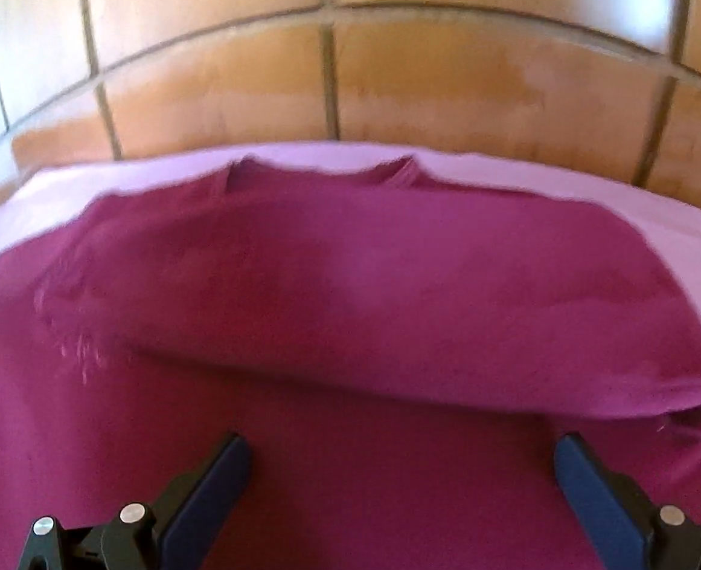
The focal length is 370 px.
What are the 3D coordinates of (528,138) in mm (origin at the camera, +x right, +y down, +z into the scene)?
(202, -181, 387)

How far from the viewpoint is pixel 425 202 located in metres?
0.175

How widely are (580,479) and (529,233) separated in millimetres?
111

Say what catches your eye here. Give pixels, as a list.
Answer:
- magenta garment (377,316)

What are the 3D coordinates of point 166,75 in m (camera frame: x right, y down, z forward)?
(-0.272, -0.308, 0.432)

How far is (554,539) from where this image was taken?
0.264ft

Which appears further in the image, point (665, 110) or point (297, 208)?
point (665, 110)

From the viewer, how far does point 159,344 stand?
14.3cm

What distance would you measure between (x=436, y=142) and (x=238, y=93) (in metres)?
0.267

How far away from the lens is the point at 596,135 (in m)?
0.351

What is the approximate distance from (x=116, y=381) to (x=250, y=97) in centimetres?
41.9

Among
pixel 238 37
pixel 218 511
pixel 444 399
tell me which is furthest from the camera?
pixel 238 37

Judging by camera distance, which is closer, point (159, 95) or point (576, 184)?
point (576, 184)

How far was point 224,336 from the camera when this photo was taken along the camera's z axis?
139 millimetres

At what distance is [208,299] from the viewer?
155 millimetres

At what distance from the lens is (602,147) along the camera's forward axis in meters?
0.357

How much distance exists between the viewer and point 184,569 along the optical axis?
0.062 m

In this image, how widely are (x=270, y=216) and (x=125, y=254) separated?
9.0 cm
